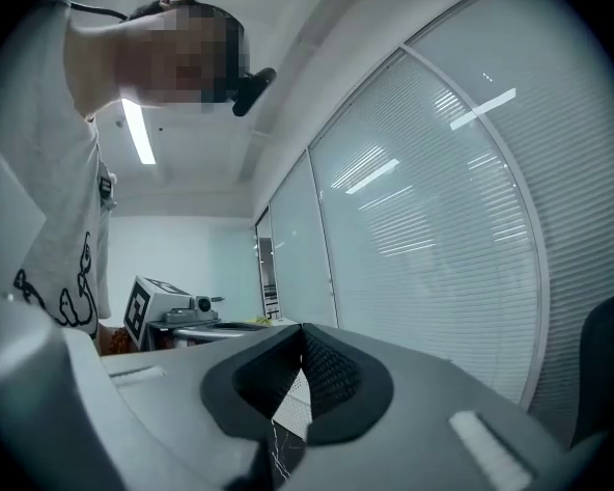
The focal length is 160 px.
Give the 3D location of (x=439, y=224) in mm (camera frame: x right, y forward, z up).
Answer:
(550, 539, 88)

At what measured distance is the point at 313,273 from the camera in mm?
1300

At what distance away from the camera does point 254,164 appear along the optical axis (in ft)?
9.30

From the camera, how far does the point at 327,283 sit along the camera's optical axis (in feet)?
3.76

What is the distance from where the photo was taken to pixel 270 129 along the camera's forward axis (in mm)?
2120

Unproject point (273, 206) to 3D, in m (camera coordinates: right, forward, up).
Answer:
(-0.468, 2.119, 0.550)

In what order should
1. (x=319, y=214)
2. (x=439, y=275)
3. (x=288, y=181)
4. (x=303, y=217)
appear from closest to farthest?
(x=439, y=275) < (x=319, y=214) < (x=303, y=217) < (x=288, y=181)

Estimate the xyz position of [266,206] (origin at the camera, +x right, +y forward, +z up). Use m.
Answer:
(-0.627, 2.325, 0.607)

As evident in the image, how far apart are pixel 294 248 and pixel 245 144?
6.344 feet

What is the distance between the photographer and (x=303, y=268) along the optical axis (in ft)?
4.72

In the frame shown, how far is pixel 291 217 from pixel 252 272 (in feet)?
5.44

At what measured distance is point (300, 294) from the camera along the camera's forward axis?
149.4cm

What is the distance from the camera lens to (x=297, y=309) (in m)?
1.55

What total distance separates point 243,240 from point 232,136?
6.010 feet

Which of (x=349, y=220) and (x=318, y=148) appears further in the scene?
(x=318, y=148)

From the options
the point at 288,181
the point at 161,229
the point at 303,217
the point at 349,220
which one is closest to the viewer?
the point at 349,220

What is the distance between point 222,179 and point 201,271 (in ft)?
6.38

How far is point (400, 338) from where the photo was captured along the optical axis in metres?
0.66

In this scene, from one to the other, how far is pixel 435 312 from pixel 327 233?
2.732ft

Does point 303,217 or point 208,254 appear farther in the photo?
point 208,254

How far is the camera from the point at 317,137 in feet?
4.00

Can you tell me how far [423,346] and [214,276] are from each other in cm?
288.0
